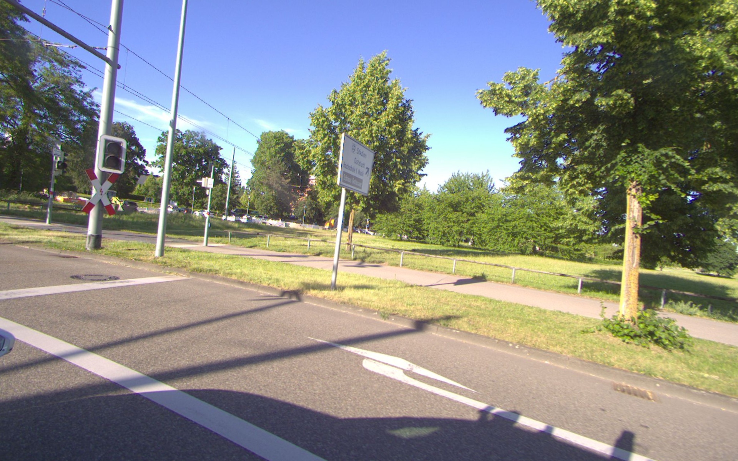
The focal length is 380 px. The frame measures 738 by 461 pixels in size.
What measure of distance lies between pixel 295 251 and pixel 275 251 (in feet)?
3.05

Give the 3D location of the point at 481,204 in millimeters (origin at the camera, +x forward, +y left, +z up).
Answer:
(45651, -13322, 4176)

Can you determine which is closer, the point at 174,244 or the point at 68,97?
the point at 174,244

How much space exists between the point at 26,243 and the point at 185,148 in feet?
229

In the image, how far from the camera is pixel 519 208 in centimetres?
3984

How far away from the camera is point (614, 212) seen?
1310cm

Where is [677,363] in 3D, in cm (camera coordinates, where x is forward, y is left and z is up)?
(591, -477, -185)

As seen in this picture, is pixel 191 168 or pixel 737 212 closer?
pixel 737 212

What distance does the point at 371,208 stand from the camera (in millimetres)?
20244

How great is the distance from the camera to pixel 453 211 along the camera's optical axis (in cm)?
4728

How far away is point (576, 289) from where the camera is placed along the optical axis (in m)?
14.7

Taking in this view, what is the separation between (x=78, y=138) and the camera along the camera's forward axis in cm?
3352

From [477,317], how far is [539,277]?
1012 centimetres

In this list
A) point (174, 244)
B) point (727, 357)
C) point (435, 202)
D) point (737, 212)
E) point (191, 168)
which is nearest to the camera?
point (727, 357)

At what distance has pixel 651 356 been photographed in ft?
20.3

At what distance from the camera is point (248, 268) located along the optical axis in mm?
10316

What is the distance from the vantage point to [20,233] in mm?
13225

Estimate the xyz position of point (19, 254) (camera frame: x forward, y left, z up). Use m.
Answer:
(9.14, 8.47, -0.31)

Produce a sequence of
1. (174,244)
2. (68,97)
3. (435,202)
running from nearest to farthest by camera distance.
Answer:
(174,244)
(68,97)
(435,202)

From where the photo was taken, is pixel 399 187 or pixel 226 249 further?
pixel 399 187

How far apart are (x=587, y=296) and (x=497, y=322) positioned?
23.7ft

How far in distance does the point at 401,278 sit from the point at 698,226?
30.6 feet

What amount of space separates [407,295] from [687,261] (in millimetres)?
10557
